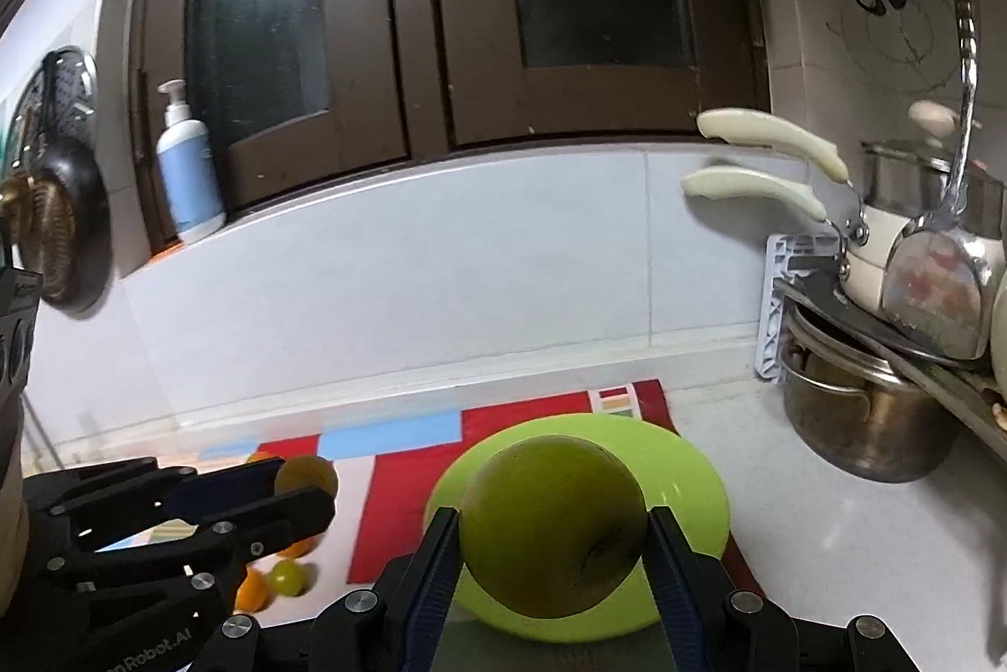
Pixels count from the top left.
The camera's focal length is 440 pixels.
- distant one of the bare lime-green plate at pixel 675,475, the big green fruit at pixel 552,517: bare lime-green plate
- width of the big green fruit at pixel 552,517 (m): 0.045
